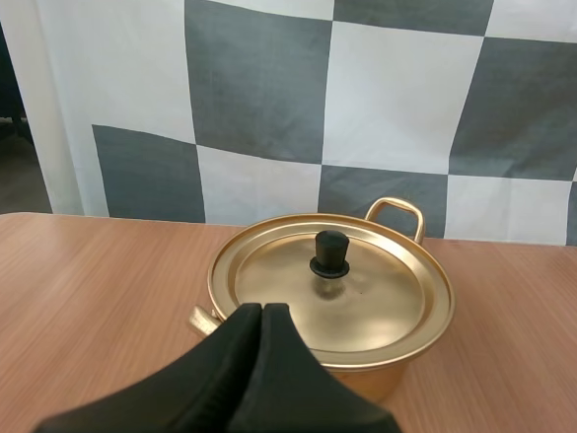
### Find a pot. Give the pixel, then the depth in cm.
(x=331, y=300), 24.1 centimetres

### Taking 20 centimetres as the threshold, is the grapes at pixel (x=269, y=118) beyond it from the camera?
I can't tell, because I don't see any grapes.

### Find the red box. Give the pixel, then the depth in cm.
I don't see the red box anywhere in the frame.

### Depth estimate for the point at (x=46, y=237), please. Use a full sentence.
In camera coordinates, the point at (x=46, y=237) has a depth of 42.5 centimetres.

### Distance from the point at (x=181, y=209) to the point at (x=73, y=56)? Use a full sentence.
The estimated distance from the point at (x=181, y=209) to the point at (x=73, y=56) is 22.0 centimetres.

